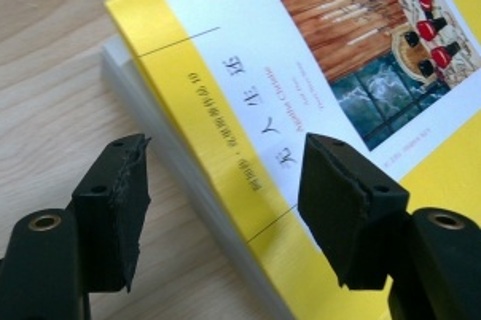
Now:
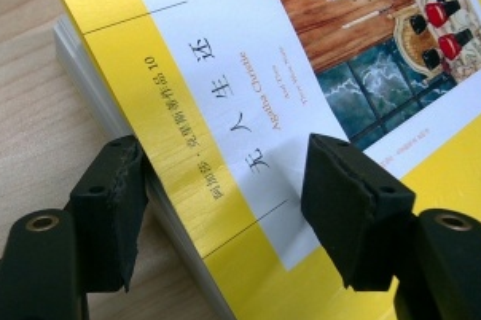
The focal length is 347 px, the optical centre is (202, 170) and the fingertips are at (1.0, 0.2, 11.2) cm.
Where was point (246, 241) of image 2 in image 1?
[281, 227]
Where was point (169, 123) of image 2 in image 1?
[212, 127]
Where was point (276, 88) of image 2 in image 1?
[297, 96]
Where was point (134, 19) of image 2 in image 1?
[179, 43]
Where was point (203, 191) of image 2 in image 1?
[243, 184]
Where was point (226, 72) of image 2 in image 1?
[256, 84]
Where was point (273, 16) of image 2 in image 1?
[290, 37]
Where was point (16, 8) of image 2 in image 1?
[64, 37]
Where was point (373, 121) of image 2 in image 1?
[381, 123]
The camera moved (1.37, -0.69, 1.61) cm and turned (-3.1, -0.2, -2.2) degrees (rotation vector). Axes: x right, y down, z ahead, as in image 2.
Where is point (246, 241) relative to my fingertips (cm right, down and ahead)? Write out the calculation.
In image 1: (281, 227)
Lens distortion: small
Without the rotation = (281, 227) rotated by (3.1, 0.2, 2.2) degrees = (280, 211)
Disparity in x = 280 - 246 = 34 px
Pixels from centre = 280 - 202 = 78 px
Depth = (focal length · move right - pixels from centre · move ahead) / disparity = (347 · 1.37 - 78 · 1.61) / 34 = (475.39 - 125.58) / 34 = 349.81 / 34 = 10.3 cm
Right of the camera = (x - centre x) · depth / focal length = (246 - 202) · 10.3 / 347 = 1.3 cm
Down from the camera = (y - centre y) · depth / focal length = (241 - 170) · 10.3 / 347 = 2.1 cm
Offset = (right, down, depth) - fingertips = (1.3, 2.1, 10.3) - (1.0, 0.2, 11.2) = (0.3, 1.9, -0.9) cm
Between the fingers? maybe
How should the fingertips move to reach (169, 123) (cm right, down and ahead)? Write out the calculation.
In image 1: (212, 127)
Lens distortion: small
Without the rotation = (212, 127) rotated by (3.1, 0.2, 2.2) degrees = (215, 108)
Disparity in x = 215 - 169 = 46 px
Pixels from centre = 215 - 202 = 13 px
Depth = (focal length · move right - pixels from centre · move ahead) / disparity = (347 · 1.37 - 13 · 1.61) / 46 = (475.39 - 20.93) / 46 = 454.46 / 46 = 9.9 cm
Right of the camera = (x - centre x) · depth / focal length = (169 - 202) · 9.9 / 347 = -0.9 cm
Down from the camera = (y - centre y) · depth / focal length = (123 - 170) · 9.9 / 347 = -1.3 cm
Offset = (right, down, depth) - fingertips = (-0.9, -1.3, 9.9) - (1.0, 0.2, 11.2) = (-1.9, -1.5, -1.3) cm
Between the fingers? no
